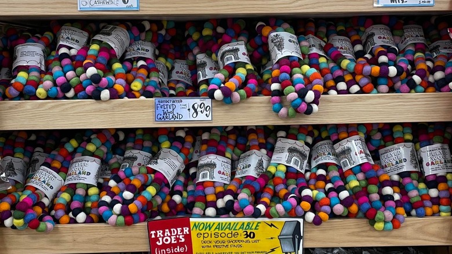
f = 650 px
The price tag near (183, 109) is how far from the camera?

approximately 1.37 meters

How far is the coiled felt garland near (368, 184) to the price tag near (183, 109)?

approximately 0.43 meters

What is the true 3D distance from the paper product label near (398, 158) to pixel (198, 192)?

approximately 0.45 meters

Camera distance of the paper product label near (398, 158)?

approximately 1.45 meters

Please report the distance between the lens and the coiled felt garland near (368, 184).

approximately 1.41 meters

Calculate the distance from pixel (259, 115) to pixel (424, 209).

approximately 0.42 meters

